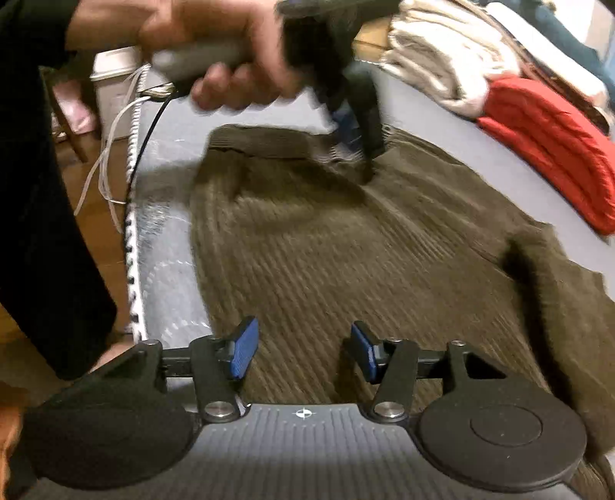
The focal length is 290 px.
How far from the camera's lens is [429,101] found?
84.7 cm

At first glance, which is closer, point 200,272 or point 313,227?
point 200,272

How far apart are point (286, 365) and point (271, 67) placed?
19.3cm

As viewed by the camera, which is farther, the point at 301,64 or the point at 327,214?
the point at 327,214

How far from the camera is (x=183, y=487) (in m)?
0.03

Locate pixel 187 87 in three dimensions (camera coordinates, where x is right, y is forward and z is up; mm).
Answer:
(-92, 176, 132)

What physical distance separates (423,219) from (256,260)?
0.18m

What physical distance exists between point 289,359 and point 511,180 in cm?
65.8

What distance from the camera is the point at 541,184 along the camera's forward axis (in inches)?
23.32

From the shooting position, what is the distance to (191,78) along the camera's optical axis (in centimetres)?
17.0

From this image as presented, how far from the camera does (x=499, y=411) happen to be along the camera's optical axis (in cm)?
4.9

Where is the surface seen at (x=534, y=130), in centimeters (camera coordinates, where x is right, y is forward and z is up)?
(68.7, 60.4, 39.4)

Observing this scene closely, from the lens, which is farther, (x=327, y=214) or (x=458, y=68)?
(x=458, y=68)

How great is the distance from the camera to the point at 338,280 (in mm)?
206

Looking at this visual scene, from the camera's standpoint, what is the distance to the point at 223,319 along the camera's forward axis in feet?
0.55

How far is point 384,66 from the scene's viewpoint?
1038 millimetres

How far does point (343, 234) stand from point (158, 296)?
6.02 inches
